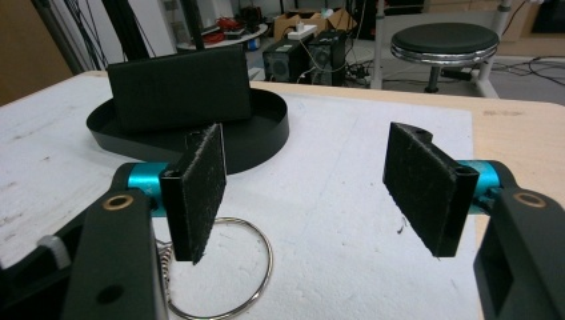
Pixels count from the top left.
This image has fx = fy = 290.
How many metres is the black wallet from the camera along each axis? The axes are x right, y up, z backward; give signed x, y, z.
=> (-0.132, 0.092, -0.381)
